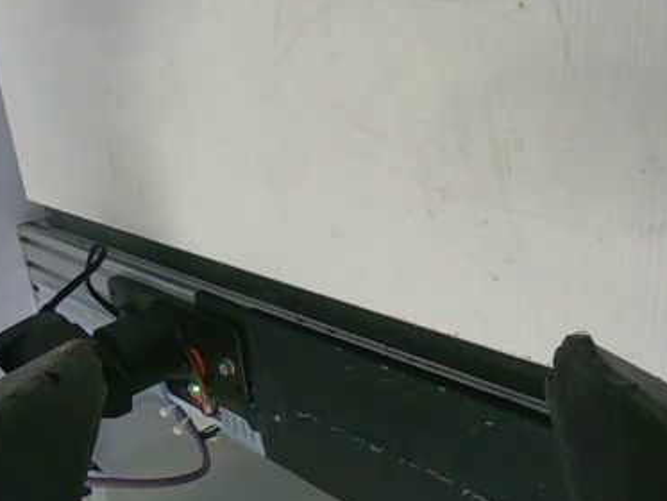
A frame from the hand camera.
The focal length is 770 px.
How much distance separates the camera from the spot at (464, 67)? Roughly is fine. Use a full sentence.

Measured from the camera, the spot at (464, 67) is 37 cm away.

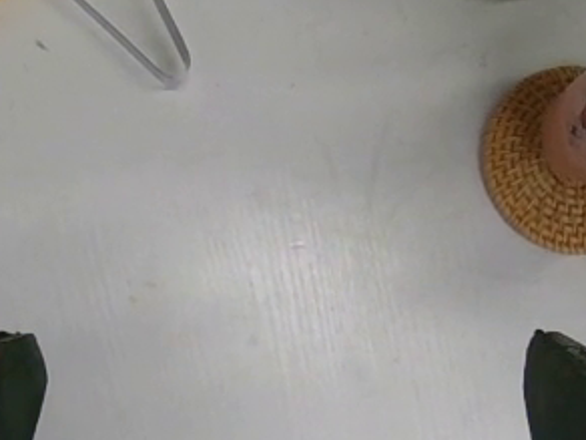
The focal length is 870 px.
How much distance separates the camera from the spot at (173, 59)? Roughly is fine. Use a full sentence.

Measured from the camera, the spot at (173, 59) is 44 cm away.

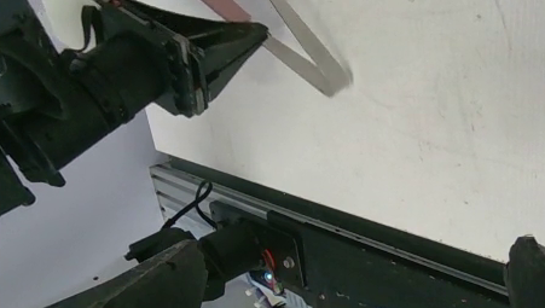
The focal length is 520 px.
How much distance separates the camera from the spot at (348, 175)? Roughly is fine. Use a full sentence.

Measured from the camera, the spot at (348, 175) is 48 cm away.

